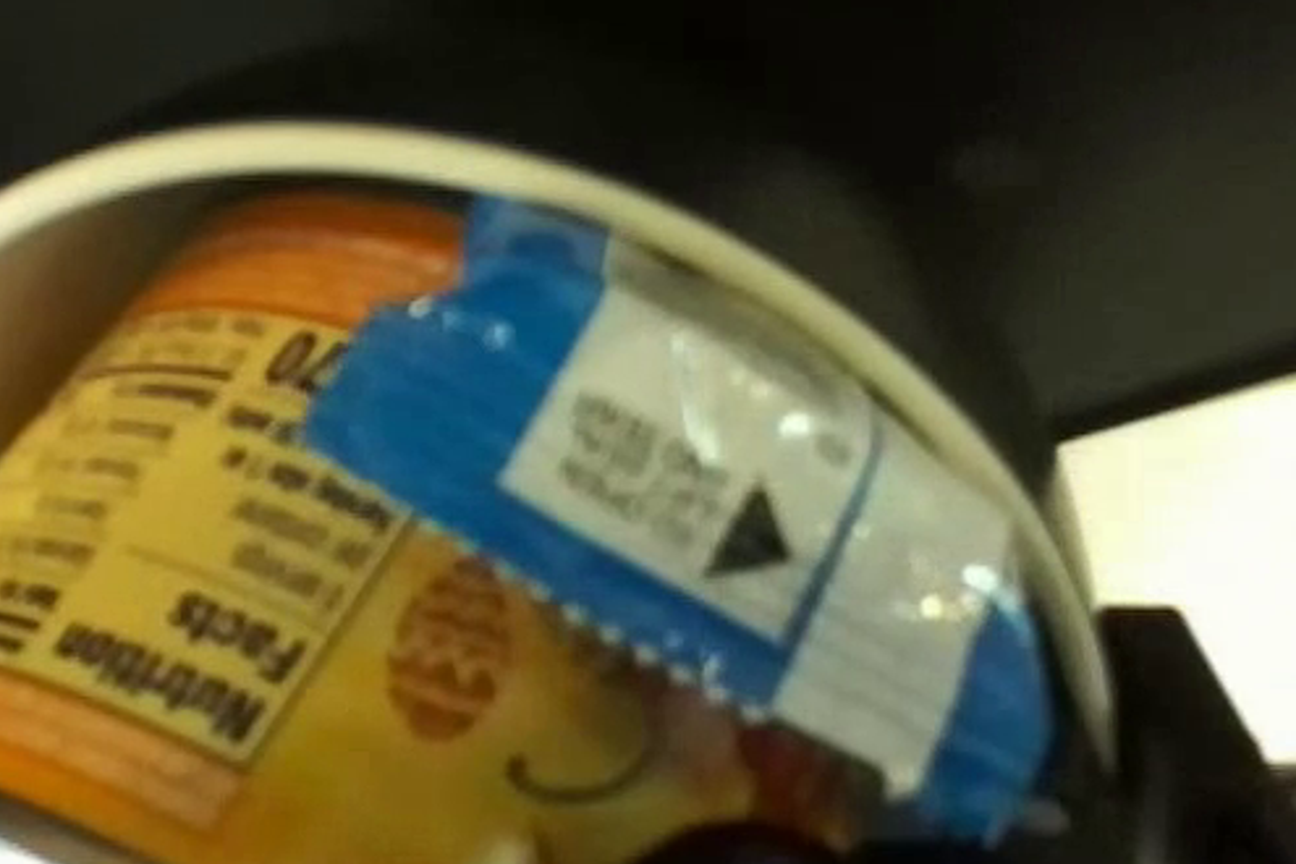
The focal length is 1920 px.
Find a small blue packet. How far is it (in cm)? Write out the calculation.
Location: (579, 404)
Edge pixels: (416, 300), (1050, 712)
Apparent span = √((1050 − 416)² + (712 − 300)²) = 756 px
Physical span ≈ 5.3 cm
Distance from the camera = focal length × physical span / apparent span = 1920 × 5.3 / 756 = 13.5 cm
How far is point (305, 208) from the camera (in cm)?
15.2
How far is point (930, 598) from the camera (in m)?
0.14
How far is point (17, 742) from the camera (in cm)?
12.6
